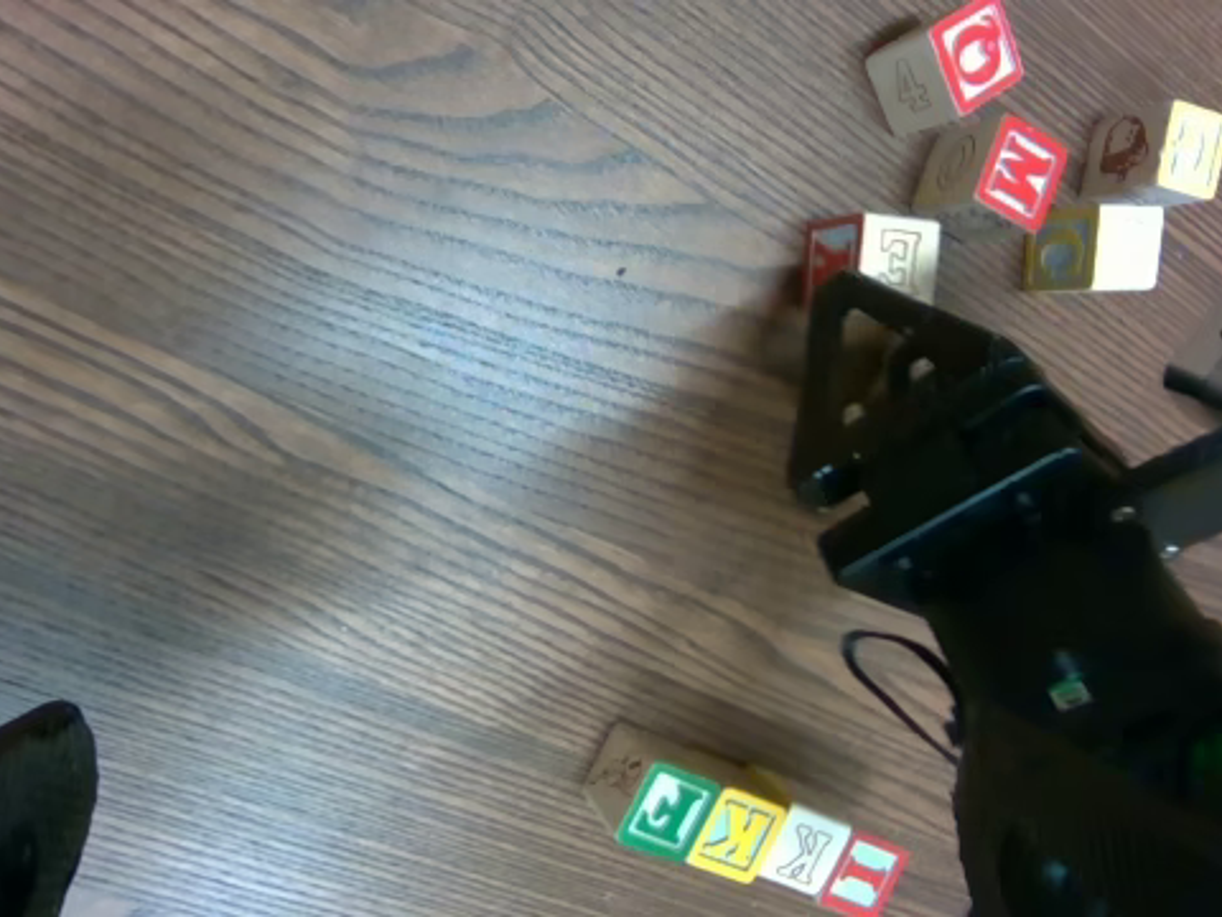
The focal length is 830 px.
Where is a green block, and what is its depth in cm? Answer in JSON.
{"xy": [673, 803], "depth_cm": 27.1}
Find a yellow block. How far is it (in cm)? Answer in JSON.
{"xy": [742, 831], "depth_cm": 28.1}
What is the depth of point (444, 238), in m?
0.254
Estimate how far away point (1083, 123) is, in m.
0.319
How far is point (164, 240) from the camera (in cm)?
23.1
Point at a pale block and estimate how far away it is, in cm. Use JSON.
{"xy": [1098, 245], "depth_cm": 29.1}
